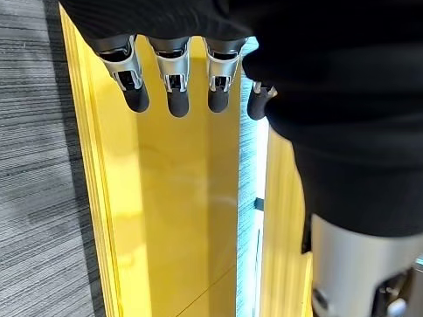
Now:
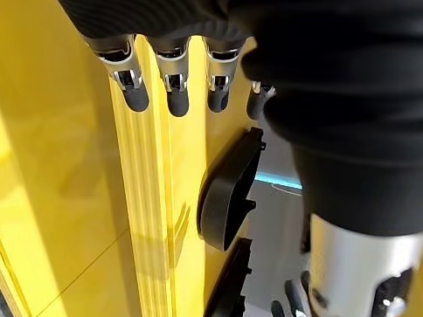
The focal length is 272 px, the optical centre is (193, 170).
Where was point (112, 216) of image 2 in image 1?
[208, 263]
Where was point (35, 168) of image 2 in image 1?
[153, 208]
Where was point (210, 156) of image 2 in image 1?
hidden
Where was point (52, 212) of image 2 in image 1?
[159, 251]
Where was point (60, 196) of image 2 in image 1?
[168, 236]
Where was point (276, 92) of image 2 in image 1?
on the gripper
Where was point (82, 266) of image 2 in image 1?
[175, 311]
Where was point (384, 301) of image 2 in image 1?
on the gripper
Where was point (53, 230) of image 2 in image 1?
[158, 268]
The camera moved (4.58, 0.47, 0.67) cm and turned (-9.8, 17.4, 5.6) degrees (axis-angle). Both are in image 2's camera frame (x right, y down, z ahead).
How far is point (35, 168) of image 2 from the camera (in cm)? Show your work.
In image 1: (153, 208)
Lens distortion: small
Without the rotation = (153, 208) rotated by (9.8, -17.4, -5.6) degrees = (65, 171)
Shift in x = 65 − 35 = 30 px
Pixels from centre = 65 − 193 = -128 px
Depth = (focal length × move right − pixels from centre × move ahead) ÷ shift = (272 × 4.58 − (-128) × 0.67) ÷ 30 = (1245.76 − (-85.76)) ÷ 30 = 1331.52 ÷ 30 = 44.4 cm
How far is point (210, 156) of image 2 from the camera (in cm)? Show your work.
In image 1: hidden, so can't triangulate
Depth by eye ≈ 32.1 cm
